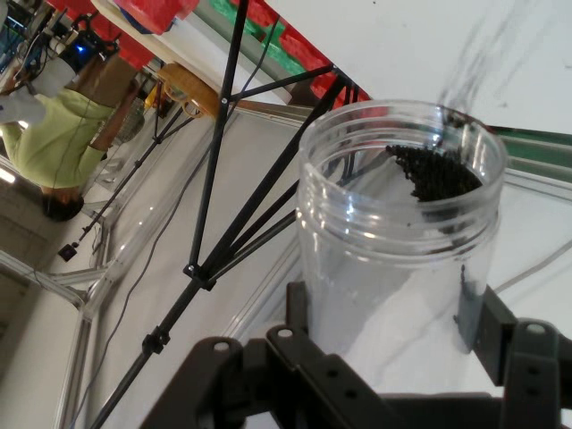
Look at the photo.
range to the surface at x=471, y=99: 57 centimeters
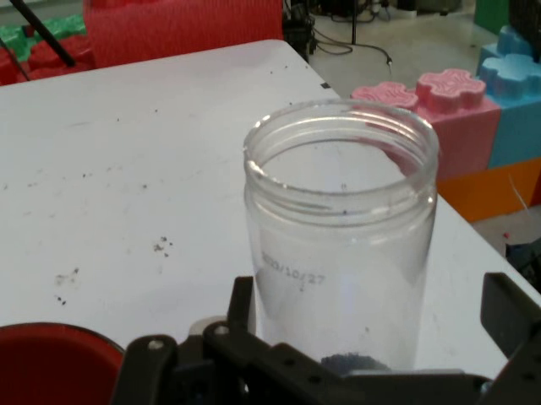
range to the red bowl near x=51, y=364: 27 centimeters
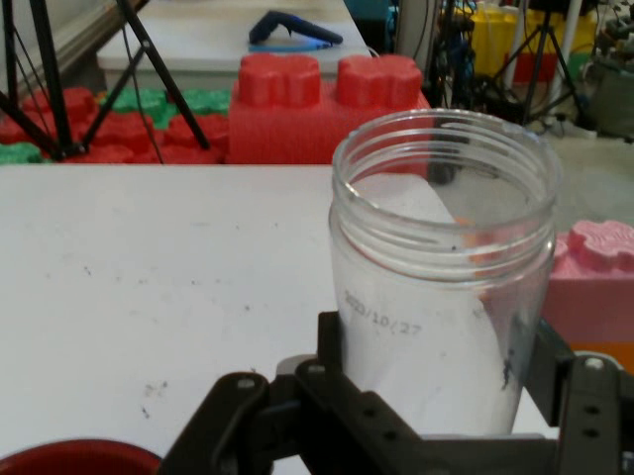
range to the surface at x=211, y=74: 130 centimeters
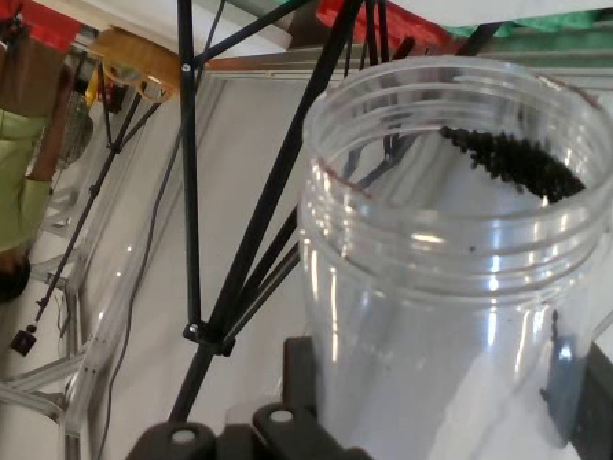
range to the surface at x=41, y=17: 274 centimeters
